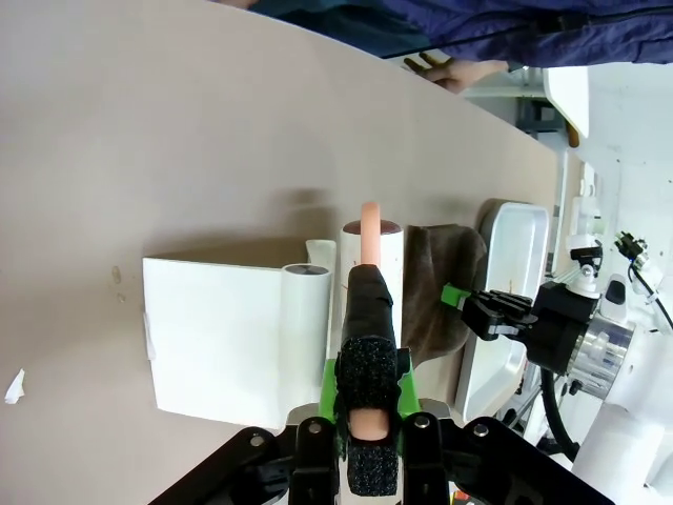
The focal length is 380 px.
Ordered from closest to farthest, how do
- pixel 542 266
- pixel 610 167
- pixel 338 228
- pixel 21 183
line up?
pixel 21 183 < pixel 338 228 < pixel 542 266 < pixel 610 167

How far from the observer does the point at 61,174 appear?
0.16 metres

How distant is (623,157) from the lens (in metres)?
2.46

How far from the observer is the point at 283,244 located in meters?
0.28

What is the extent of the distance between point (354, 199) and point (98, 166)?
205mm

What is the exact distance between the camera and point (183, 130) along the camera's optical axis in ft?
0.68

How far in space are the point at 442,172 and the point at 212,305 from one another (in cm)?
30.3

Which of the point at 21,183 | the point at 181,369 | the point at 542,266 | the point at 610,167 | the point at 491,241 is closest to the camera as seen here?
the point at 21,183

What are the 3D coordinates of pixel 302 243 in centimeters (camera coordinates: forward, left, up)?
(28.9, 2.6, 1.1)

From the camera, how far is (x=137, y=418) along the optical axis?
21.5cm

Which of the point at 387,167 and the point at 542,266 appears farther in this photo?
the point at 542,266

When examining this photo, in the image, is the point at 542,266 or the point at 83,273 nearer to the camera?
the point at 83,273

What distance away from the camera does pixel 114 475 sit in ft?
0.67

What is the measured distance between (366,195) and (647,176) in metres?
3.26

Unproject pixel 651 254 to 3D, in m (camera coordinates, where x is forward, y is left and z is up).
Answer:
(2.366, -2.575, 0.035)

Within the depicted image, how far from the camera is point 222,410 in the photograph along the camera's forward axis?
21.8cm

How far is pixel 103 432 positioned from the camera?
19.8 centimetres

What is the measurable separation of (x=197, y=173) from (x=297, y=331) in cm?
11.4

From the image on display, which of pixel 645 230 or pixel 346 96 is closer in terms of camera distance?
pixel 346 96

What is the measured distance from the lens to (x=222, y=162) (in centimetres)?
23.1

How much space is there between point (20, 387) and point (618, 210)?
3509mm

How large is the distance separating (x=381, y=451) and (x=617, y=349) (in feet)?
1.01

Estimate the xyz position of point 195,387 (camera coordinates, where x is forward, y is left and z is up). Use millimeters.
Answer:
(217, 87, -80)
